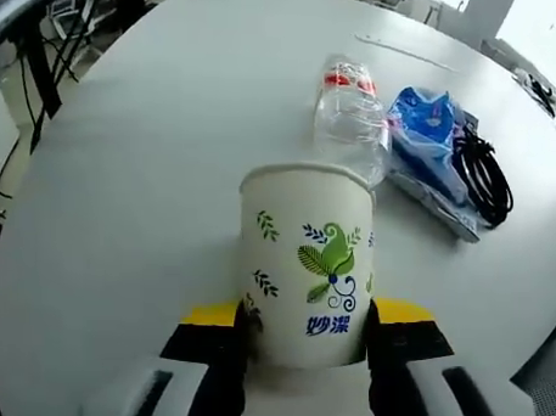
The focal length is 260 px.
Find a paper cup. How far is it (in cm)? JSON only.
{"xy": [305, 251], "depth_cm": 9.1}
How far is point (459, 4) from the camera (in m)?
2.229
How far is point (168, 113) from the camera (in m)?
0.205
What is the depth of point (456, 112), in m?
0.271
